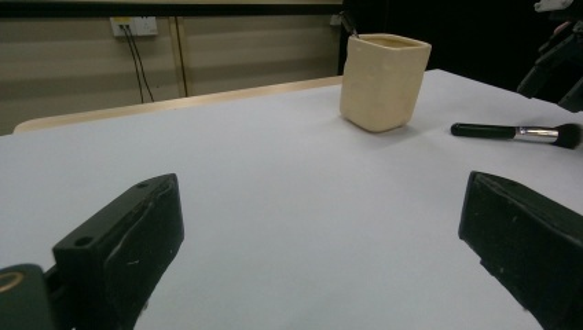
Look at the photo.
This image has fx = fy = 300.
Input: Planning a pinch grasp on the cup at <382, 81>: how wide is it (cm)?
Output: 9.7 cm
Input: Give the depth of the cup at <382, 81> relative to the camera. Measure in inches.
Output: 13.8 in
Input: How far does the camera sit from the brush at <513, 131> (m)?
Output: 0.387 m
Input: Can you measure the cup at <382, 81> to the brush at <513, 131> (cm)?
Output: 19.4 cm
